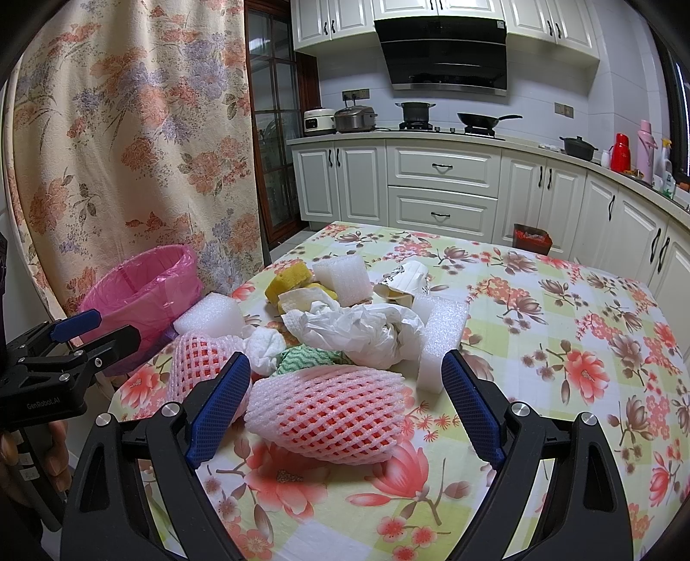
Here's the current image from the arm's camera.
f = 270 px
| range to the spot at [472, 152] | 130 cm |
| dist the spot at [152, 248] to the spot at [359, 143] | 151 cm |
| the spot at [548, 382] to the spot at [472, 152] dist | 151 cm |
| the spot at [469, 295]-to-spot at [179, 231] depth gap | 14 cm |
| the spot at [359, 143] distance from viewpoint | 159 cm |
